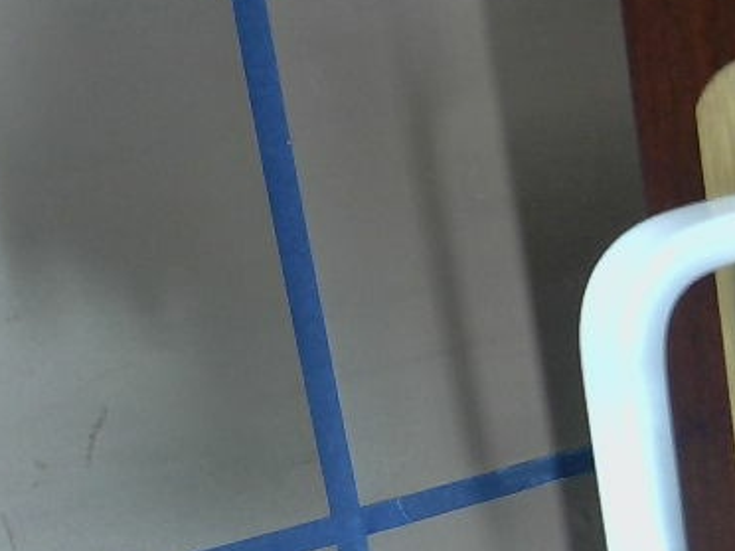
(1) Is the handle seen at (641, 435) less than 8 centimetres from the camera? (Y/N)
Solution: N
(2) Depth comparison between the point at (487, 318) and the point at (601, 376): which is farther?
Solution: The point at (487, 318)
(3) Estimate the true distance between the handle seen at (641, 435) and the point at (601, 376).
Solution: 1.1 centimetres
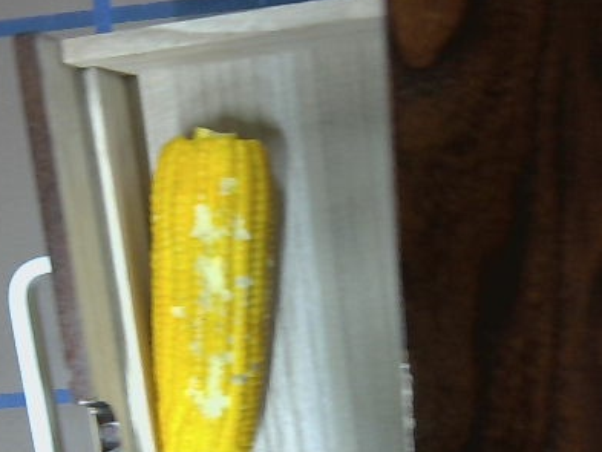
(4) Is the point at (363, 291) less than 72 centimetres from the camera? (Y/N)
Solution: Y
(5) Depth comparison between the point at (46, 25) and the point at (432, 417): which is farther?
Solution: The point at (46, 25)
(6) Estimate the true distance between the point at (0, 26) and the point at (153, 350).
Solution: 25.5 centimetres
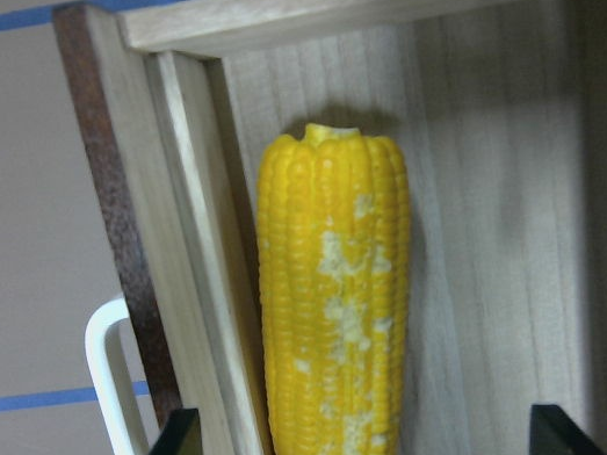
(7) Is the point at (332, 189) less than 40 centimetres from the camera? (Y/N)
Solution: Y
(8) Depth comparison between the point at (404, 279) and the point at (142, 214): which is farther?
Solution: The point at (404, 279)
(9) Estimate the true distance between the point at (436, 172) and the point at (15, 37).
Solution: 26.6 centimetres
